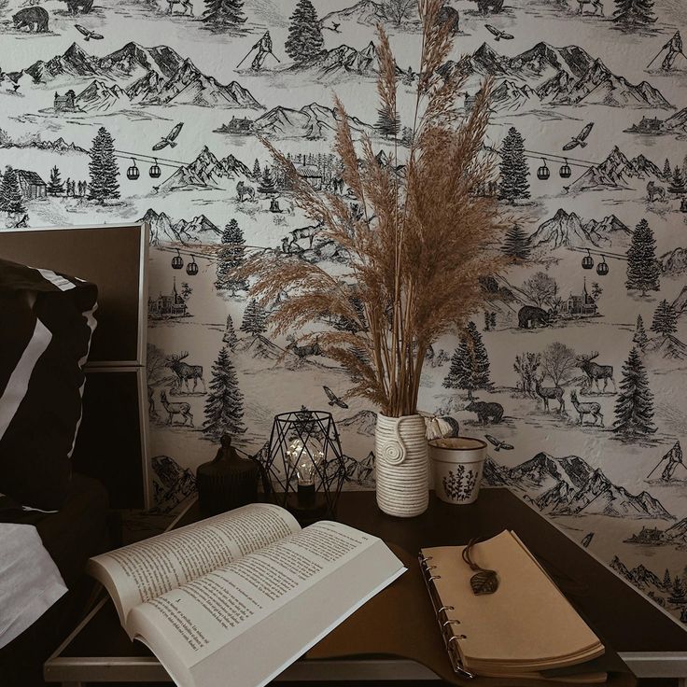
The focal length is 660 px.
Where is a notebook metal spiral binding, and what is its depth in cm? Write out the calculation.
Pixel: (443, 618)
Endpoints: (420, 553), (464, 677)
Size in pixels = √((464 − 420)² + (677 − 553)²) = 132 px
Real size ≈ 11.7 cm
Depth = focal length × real size / size in pixels = 660 × 11.7 / 132 = 58.5 cm
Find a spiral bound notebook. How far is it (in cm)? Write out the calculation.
Pixel: (508, 616)
Endpoints: (420, 554), (605, 679)
Size in pixels = √((605 − 420)² + (679 − 554)²) = 223 px
Real size ≈ 19.9 cm
Depth = focal length × real size / size in pixels = 660 × 19.9 / 223 = 58.9 cm
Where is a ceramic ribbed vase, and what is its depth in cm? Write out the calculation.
Pixel: (401, 465)
Endpoints: (399, 417), (404, 517)
Size in pixels = √((404 − 399)² + (517 − 417)²) = 100 px
Real size ≈ 12.2 cm
Depth = focal length × real size / size in pixels = 660 × 12.2 / 100 = 80.5 cm
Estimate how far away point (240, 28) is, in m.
0.948
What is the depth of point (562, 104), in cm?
95.2
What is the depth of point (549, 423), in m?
0.980
